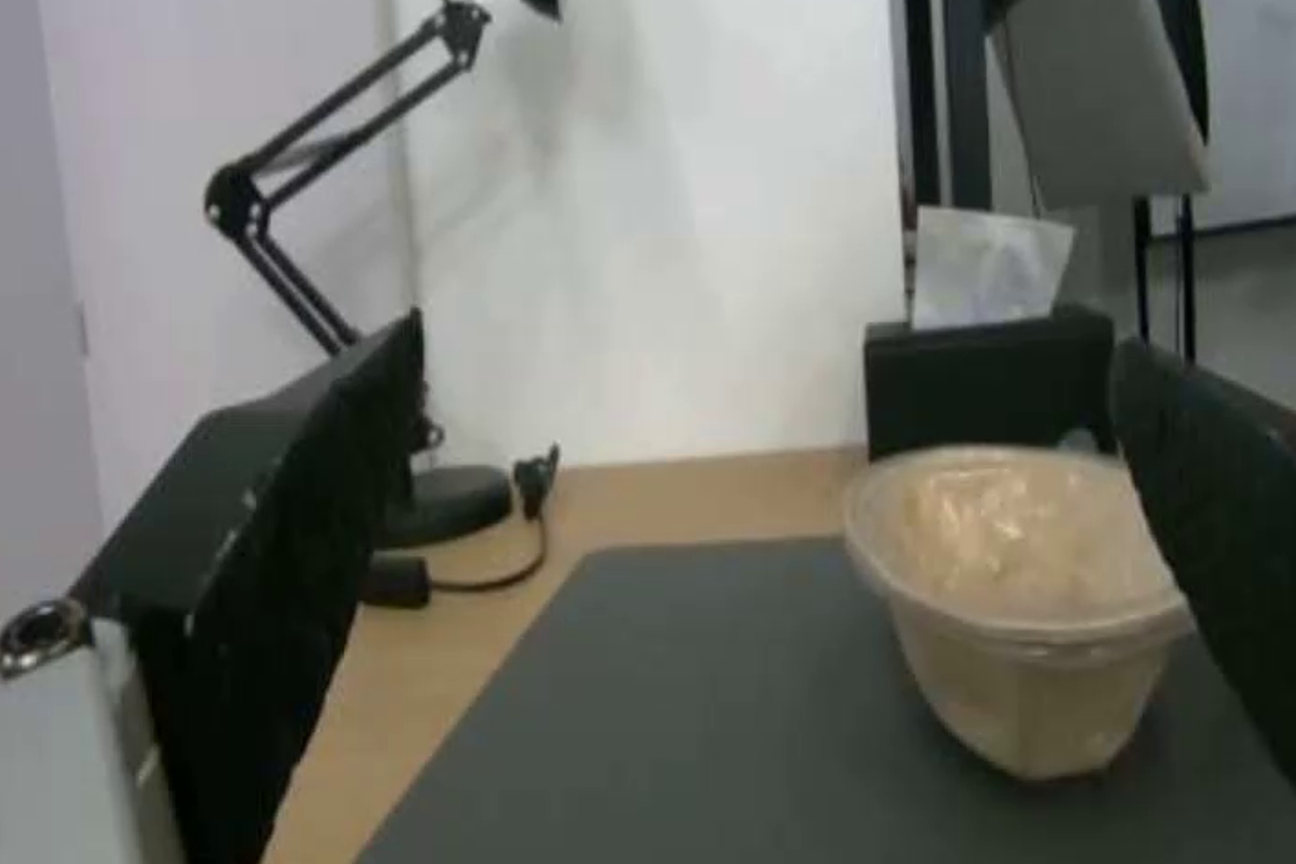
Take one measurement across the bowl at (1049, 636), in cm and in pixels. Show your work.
Physical size: about 16.6 cm
Edge pixels: (956, 449), (1111, 760)
Size in pixels = sqrt((1111 - 956)^2 + (760 - 449)^2) = 347 px
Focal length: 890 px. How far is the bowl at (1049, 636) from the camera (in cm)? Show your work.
Distance from the camera = focal length * physical size / size in pixels = 890 * 16.6 / 347 = 42.6 cm
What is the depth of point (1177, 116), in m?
1.74
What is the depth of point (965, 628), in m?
0.32
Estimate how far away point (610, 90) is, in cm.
93.8
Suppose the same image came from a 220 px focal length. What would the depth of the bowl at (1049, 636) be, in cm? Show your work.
Distance from the camera = focal length * physical size / size in pixels = 220 * 16.6 / 347 = 10.5 cm
